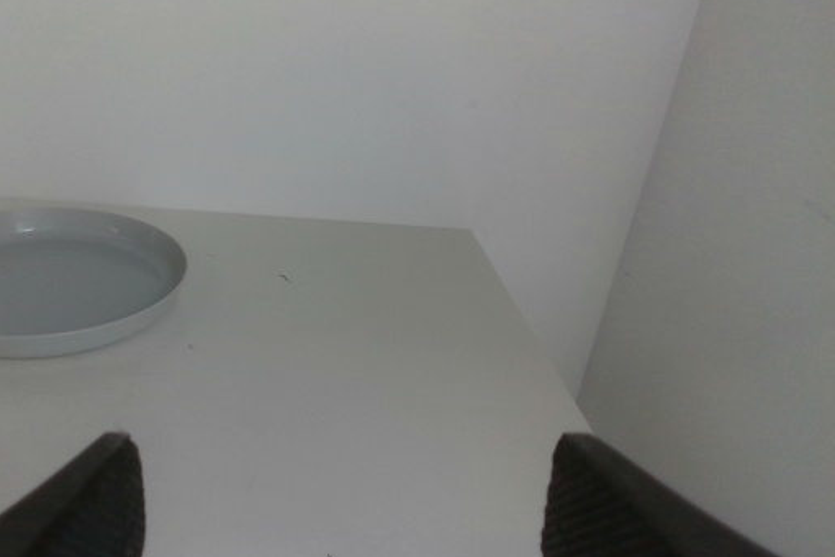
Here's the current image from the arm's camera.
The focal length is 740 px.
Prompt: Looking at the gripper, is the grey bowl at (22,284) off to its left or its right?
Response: It's left for the grey bowl at (22,284).

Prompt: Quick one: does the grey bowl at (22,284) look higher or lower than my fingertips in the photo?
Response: In the photo, the grey bowl at (22,284) appears higher than the fingertips.

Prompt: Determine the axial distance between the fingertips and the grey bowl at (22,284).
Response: I'd say 363 millimeters.

